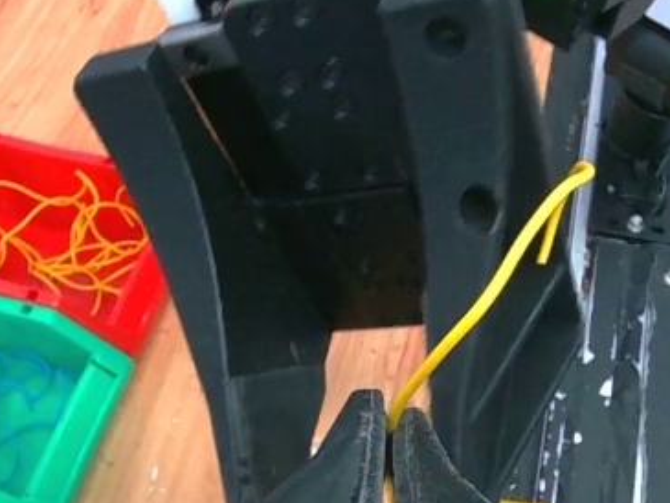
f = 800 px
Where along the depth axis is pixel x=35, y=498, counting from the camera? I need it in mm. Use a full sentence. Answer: Seen from the camera, pixel x=35, y=498 lies at a depth of 470 mm.
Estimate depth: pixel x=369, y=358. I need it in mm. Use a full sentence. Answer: Along the camera's viewing axis, pixel x=369, y=358 is 560 mm out.
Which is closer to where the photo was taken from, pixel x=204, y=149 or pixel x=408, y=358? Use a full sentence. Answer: Out of pixel x=204, y=149 and pixel x=408, y=358, closest to the camera is pixel x=204, y=149.
